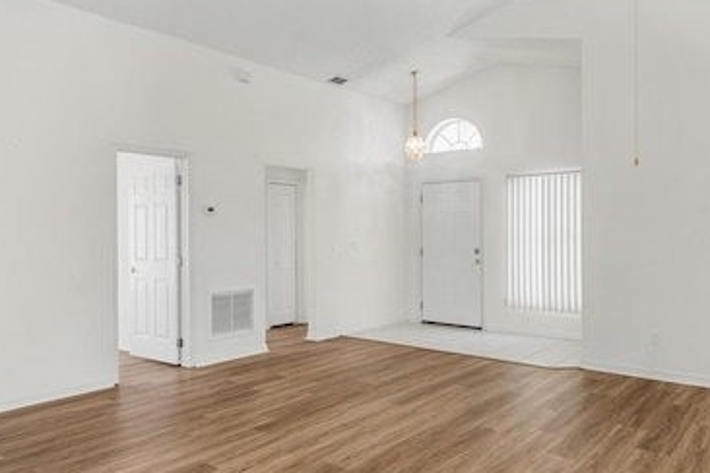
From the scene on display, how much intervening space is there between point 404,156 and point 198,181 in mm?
4126

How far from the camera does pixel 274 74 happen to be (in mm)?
6418

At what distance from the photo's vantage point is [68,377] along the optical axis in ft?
14.4

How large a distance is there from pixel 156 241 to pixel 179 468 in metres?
3.08

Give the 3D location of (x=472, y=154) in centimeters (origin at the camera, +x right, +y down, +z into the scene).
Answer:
(164, -119, 820)

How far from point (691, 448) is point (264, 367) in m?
3.61

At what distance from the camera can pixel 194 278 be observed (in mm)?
5508

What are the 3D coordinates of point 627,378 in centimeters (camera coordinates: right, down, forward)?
(259, 138, 567)

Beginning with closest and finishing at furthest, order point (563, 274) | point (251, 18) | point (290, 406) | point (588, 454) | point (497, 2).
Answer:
point (588, 454) < point (290, 406) < point (251, 18) < point (497, 2) < point (563, 274)

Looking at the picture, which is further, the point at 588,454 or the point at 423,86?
the point at 423,86

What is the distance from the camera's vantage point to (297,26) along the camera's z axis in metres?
5.58

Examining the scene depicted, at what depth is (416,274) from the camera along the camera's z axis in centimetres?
877

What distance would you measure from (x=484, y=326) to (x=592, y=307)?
223cm

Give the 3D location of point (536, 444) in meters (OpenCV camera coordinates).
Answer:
(1.17, 1.38, 3.79)

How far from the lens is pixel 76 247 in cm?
443

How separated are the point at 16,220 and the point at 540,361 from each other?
532cm

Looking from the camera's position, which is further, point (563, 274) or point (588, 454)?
point (563, 274)

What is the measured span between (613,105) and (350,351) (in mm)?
3847

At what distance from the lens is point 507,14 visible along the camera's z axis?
6414mm

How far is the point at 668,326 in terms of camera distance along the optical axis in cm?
571

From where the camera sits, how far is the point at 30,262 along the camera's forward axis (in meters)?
4.11

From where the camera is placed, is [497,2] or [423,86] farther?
[423,86]

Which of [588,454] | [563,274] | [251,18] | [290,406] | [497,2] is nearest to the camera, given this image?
[588,454]
